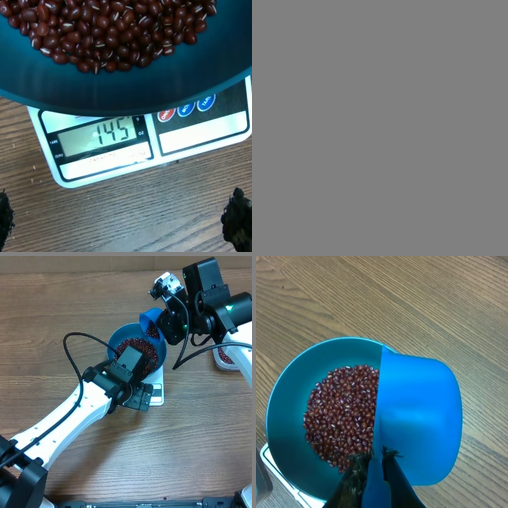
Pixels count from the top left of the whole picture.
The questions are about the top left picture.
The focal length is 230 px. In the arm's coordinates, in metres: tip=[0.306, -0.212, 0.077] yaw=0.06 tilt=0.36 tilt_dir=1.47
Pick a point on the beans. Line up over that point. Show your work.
Beans: pixel (108, 28)
Spot straight below the gripper: (116, 163)
Gap right in the image ≈ -0.005 m
Gap up in the image ≈ 0.082 m
Image right, in the arm's axes = (cos(yaw), sin(yaw)) = (cos(0.06), sin(0.06)) = (0.998, 0.060)
Image up, in the arm's axes = (-sin(yaw), cos(yaw)) = (-0.060, 0.998)
Move = gap right × image right + gap up × image up = -0.005 × (0.998, 0.060) + 0.082 × (-0.060, 0.998) = (-0.010, 0.082) m
Goal = tip + move = (0.306, -0.212) + (-0.010, 0.082) = (0.296, -0.130) m
Distance to move = √((-0.010)² + 0.082²) = 0.083 m
Lined up to begin with (within 0.02 m)? 0.083 ≥ 0.02, so no
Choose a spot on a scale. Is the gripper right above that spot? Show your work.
Scale: pixel (143, 140)
Spot straight below the gripper: (116, 163)
Gap right in the image ≈ 0.019 m
Gap up in the image ≈ 0.017 m
Image right, in the arm's axes = (cos(yaw), sin(yaw)) = (cos(0.06), sin(0.06)) = (0.998, 0.060)
Image up, in the arm's axes = (-sin(yaw), cos(yaw)) = (-0.060, 0.998)
Move = gap right × image right + gap up × image up = 0.019 × (0.998, 0.060) + 0.017 × (-0.060, 0.998) = (0.018, 0.018) m
Goal = tip + move = (0.306, -0.212) + (0.018, 0.018) = (0.324, -0.194) m
Distance to move = √(0.018² + 0.018²) = 0.025 m
Lined up (within 0.02 m)? 0.025 ≥ 0.02, so no
